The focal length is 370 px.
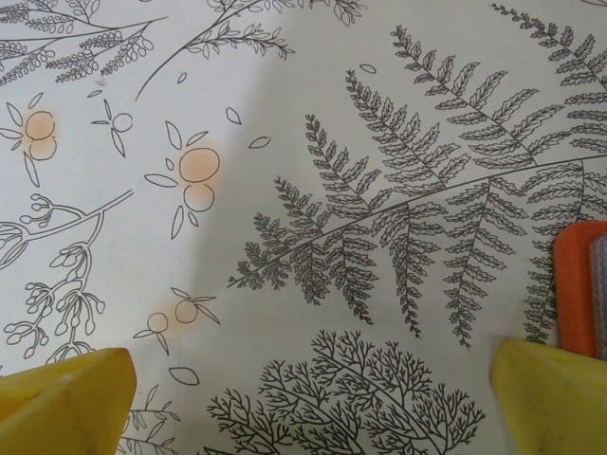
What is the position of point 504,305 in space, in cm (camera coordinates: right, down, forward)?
(5.1, 2.0, 9.6)

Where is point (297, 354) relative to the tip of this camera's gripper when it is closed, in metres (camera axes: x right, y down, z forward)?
(-0.004, 0.000, 0.007)

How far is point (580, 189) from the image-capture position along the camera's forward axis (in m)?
0.097

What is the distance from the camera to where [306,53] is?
11.3 cm

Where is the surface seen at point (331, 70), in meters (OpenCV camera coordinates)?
(0.007, -0.048, 0.111)

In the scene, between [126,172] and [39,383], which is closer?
[39,383]

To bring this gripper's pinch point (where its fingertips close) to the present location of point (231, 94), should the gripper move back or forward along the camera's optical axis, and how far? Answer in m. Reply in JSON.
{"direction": "forward", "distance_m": 0.020}

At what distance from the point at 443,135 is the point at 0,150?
0.141 m

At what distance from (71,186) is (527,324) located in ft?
0.455

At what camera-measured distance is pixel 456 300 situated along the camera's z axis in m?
0.097

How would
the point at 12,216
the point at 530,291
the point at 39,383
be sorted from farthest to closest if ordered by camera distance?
the point at 12,216, the point at 530,291, the point at 39,383

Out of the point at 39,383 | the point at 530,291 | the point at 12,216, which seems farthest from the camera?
the point at 12,216

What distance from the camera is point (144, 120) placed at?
0.116m

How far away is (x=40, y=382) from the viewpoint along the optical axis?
73 millimetres

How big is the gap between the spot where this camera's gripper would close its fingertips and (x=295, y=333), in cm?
1.1

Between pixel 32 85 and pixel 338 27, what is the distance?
104 millimetres

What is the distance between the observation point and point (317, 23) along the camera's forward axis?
0.374 ft

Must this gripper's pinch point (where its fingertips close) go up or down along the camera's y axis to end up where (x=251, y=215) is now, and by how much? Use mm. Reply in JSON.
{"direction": "up", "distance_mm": 38}

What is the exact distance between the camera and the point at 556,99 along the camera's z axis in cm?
10.2

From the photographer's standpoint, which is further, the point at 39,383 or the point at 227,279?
the point at 227,279

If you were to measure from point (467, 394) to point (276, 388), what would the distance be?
5.0 centimetres

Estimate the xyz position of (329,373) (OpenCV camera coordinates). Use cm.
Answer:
(0.6, 3.9, 9.9)

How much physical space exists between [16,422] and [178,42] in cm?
11.0

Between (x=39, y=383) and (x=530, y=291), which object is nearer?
(x=39, y=383)

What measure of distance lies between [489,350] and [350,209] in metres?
0.052

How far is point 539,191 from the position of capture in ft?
0.324

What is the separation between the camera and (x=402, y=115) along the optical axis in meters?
0.106
